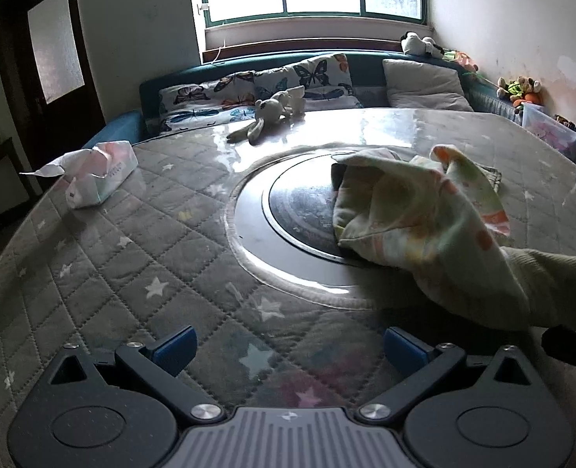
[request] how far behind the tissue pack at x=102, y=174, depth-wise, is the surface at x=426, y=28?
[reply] 1.7 meters
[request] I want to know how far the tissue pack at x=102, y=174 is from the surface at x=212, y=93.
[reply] 1.4 meters
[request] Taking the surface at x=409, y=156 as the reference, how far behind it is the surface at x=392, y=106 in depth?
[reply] 1.3 meters
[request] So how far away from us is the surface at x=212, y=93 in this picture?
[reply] 1.6 meters
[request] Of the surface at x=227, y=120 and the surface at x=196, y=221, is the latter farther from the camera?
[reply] no
